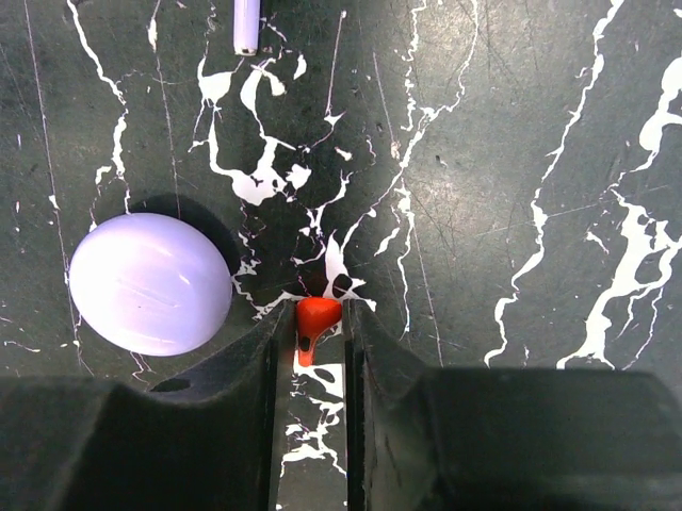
Operator: the spot at 459,308 vs the spot at 484,32, which is further away
Answer in a sentence.
Robot: It would be the spot at 459,308.
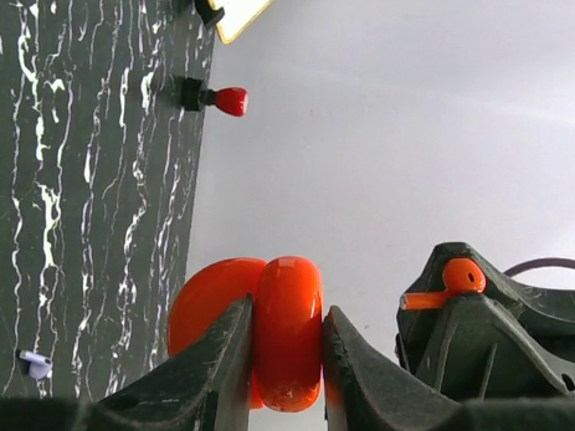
Operator: the spot at 21,237 vs the spot at 389,374, which is further away
Answer in a sentence.
Robot: It would be the spot at 21,237.
